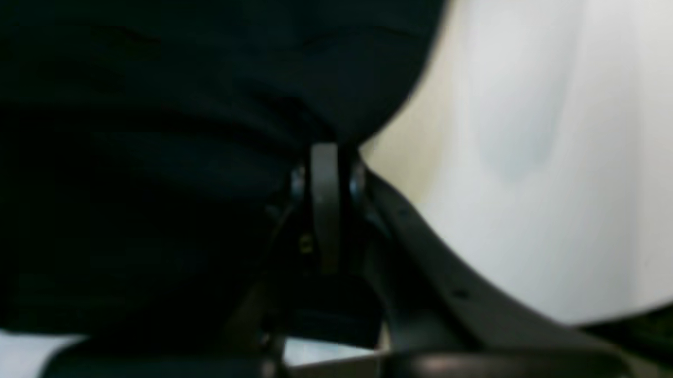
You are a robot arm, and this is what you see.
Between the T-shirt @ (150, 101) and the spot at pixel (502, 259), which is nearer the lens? The T-shirt @ (150, 101).
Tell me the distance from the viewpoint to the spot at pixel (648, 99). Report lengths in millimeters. Around 217 millimeters.
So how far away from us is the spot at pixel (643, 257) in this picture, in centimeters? Around 21.4 centimeters.
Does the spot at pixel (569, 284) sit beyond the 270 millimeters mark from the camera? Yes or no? No.
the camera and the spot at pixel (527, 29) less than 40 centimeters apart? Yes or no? Yes.
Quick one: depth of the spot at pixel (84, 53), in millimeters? Around 135 millimeters.
